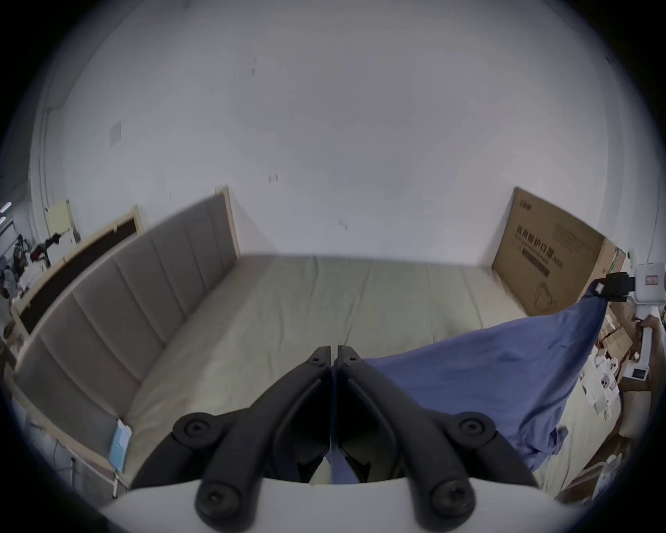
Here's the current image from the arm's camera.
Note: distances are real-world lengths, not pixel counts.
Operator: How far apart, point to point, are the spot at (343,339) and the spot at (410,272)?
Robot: 19.4 in
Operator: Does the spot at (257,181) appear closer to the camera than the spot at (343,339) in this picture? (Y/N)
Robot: N
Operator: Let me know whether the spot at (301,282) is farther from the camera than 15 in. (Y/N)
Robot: Y
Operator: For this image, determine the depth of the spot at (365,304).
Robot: 27.5 in
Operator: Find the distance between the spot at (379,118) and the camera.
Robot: 25.6 in
